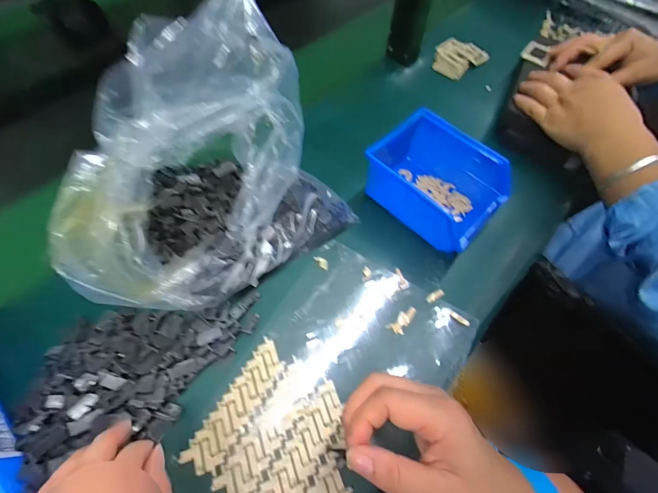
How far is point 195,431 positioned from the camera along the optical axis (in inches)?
10.69

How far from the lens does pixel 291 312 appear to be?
1.062 ft

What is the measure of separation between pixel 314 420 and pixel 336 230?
0.193 metres

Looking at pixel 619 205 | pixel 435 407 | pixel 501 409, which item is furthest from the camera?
pixel 501 409

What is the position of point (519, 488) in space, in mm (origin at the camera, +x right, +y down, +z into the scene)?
(111, 141, 188)

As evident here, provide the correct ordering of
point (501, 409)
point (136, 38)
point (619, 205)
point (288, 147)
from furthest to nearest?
1. point (501, 409)
2. point (619, 205)
3. point (288, 147)
4. point (136, 38)

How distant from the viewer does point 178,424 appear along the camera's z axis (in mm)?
274

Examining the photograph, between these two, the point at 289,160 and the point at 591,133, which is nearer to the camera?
the point at 289,160

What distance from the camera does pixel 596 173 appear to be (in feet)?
1.168

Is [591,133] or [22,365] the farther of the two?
[591,133]

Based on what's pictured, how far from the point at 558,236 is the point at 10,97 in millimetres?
959

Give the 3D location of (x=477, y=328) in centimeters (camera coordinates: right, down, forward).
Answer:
(14.9, 8.2, 32.1)

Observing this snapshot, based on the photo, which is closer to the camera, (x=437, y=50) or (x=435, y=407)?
(x=435, y=407)

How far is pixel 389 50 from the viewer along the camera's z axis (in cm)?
50.0

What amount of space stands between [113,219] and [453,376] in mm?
331

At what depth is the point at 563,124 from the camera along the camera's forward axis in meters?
0.382

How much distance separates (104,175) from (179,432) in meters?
0.224

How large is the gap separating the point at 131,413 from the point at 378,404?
8.22 inches

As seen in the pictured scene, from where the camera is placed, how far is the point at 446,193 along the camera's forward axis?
15.78 inches

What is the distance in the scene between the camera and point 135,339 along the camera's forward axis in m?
0.291

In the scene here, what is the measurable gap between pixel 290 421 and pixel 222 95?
270 mm

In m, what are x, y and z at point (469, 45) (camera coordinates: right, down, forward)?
(0.236, -0.338, 0.540)

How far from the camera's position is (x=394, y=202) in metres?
0.362
